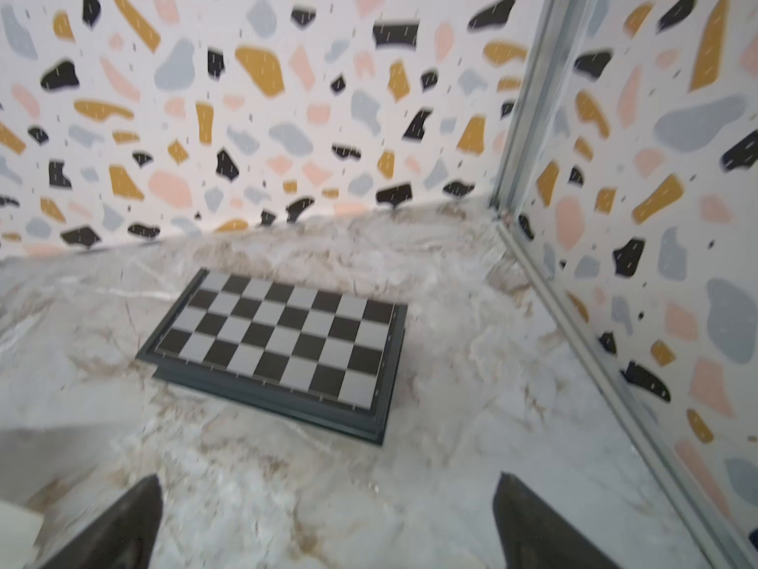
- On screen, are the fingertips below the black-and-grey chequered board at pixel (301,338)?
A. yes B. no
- A. yes
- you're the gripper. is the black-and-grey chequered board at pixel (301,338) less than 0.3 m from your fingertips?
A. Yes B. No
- A. Yes
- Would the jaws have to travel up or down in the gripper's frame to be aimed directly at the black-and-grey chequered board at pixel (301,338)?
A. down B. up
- A. down
